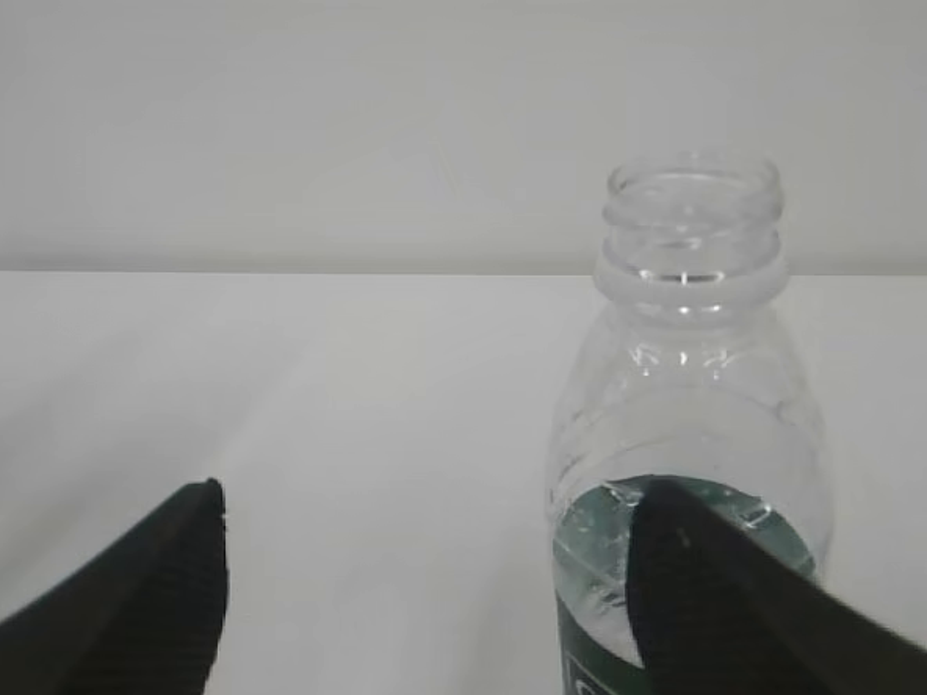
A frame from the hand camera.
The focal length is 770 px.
Input: Measure the gap from the fingertips to the bottle. No need to be exact. Don't use digits.
Output: twenty-six centimetres
